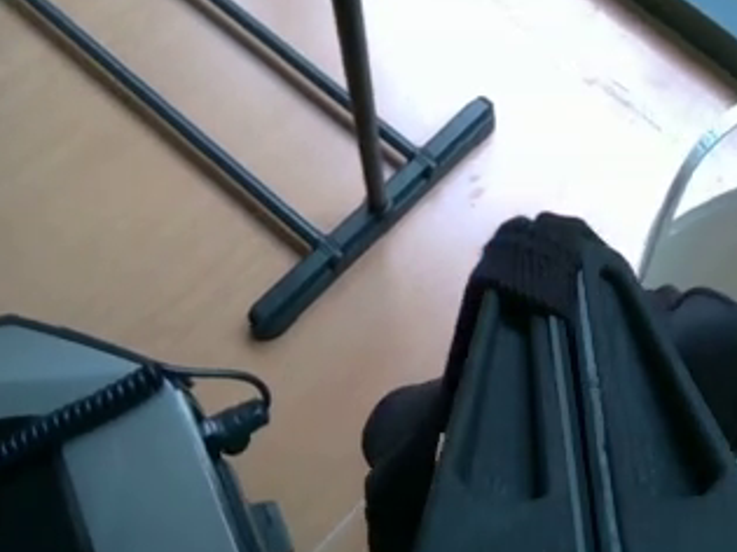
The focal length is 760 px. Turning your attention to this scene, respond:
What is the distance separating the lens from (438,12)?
3.324 feet

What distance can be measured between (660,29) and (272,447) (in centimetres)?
72.8

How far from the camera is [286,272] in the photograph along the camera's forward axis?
903mm

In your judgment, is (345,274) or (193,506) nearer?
(193,506)

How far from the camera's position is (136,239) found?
36.99 inches

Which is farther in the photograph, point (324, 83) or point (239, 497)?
point (324, 83)

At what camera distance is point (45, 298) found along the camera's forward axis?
927mm

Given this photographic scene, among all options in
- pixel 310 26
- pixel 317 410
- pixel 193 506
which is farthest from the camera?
pixel 310 26

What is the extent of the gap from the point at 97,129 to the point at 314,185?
0.283m

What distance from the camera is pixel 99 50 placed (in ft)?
3.328

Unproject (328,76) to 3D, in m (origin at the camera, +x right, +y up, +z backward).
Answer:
(-0.045, 0.255, -0.992)

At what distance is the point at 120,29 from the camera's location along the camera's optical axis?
3.444 feet

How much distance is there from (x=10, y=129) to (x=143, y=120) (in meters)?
0.163

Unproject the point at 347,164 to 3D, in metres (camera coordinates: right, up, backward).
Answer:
(-0.020, 0.135, -0.942)

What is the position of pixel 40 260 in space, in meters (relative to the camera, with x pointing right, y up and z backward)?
(-0.370, 0.016, -0.945)

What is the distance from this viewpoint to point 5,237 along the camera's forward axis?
0.961m

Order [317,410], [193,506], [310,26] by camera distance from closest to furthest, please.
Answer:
1. [193,506]
2. [317,410]
3. [310,26]

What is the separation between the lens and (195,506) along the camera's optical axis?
0.577 meters

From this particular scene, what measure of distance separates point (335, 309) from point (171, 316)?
7.25 inches

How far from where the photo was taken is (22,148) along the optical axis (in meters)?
1.003

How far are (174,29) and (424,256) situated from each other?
1.504 feet

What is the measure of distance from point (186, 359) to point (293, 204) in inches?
8.52
